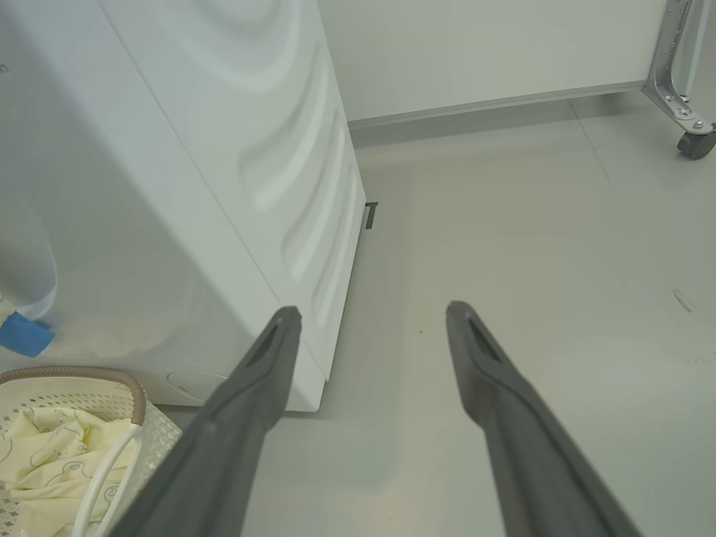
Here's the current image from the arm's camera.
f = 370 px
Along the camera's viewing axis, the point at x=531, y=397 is 0.072 m out.
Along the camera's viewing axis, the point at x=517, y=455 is 0.064 m out.
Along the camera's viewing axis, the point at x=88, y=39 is 0.182 m out.
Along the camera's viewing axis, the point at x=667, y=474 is 0.345 m out.
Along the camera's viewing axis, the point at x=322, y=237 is 0.480 m out.
